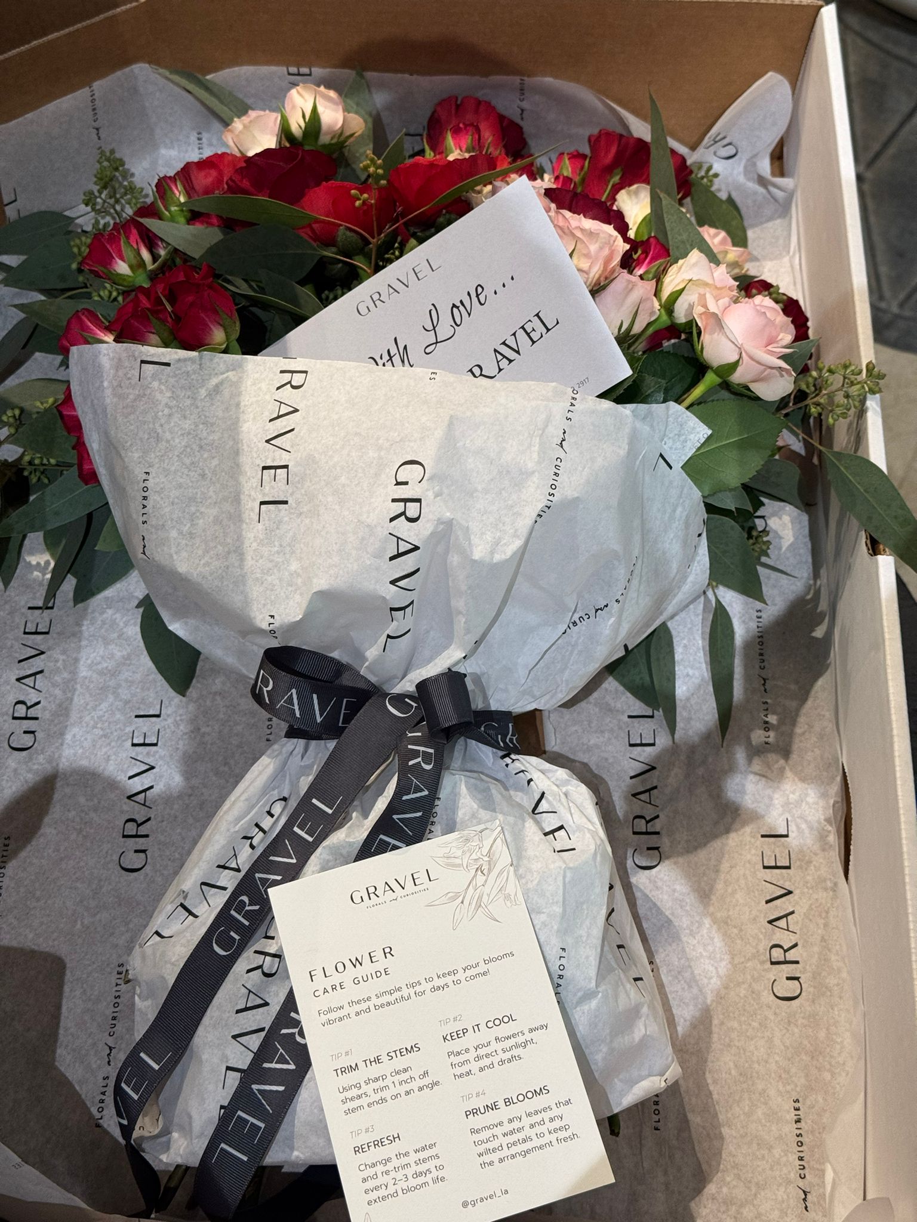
- i need the depth for the pink rose near (747,341)
(in inches)
- Close to 20.1 in.
- real length of the pink rose near (747,341)? (in inches)
- 1.9 in or so.
- Tell me how far into the scene the green leaf near (722,664) sits, measured from the camera. (in inches)
- 23.4 in or so.
